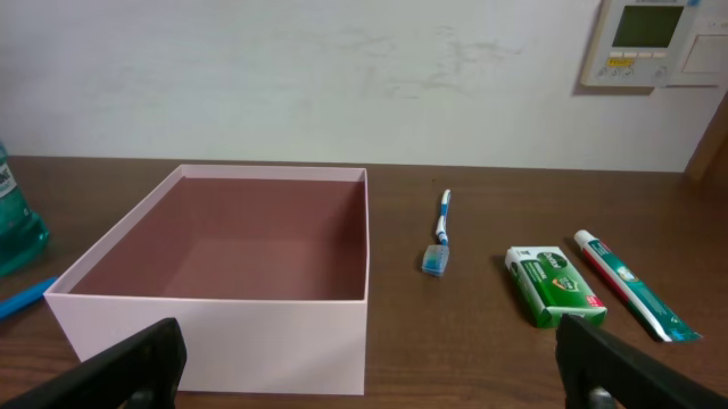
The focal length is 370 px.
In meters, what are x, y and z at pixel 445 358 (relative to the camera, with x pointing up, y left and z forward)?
(-0.122, -0.066, 0.288)

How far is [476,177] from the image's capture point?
0.59 metres

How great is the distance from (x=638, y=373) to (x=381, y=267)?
32.2 cm

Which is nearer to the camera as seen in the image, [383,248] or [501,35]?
[383,248]

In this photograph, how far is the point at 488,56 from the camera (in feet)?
1.78

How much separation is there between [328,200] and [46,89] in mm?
528

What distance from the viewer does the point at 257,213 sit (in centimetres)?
40.4

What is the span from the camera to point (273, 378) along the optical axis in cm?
24.5

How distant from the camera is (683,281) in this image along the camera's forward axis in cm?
37.8

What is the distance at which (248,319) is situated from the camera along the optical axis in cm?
21.5

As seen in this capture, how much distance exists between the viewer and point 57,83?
572mm

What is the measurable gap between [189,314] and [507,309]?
267 mm

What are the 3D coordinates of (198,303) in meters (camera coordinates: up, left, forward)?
(-0.057, 0.092, 0.209)

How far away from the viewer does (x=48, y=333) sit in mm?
302

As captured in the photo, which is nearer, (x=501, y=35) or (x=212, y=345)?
(x=212, y=345)

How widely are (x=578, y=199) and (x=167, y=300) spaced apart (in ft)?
1.76

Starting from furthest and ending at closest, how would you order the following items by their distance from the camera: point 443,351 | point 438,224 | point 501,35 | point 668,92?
point 668,92
point 501,35
point 438,224
point 443,351
